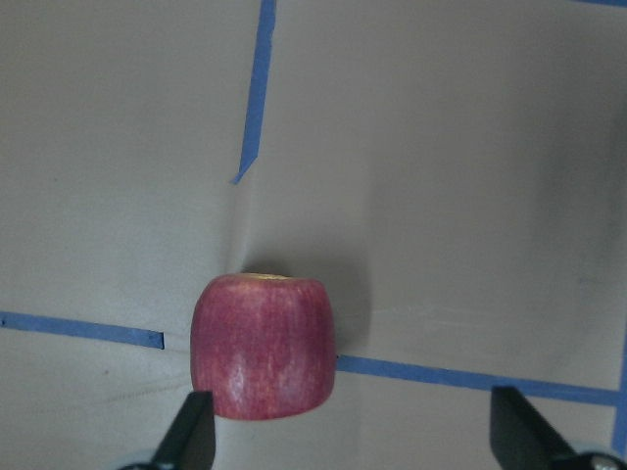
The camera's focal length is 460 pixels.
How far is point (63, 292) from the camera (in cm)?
27.7
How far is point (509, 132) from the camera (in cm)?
27.1
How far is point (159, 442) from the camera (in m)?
0.279
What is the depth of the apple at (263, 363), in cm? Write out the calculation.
Actual size ≈ 7.0 cm
Endpoints: (263, 274), (263, 419)
Size in pixels = 419 − 274 = 145 px
Depth = focal length × actual size ÷ size in pixels = 460 × 7.0 ÷ 145 = 22.2 cm
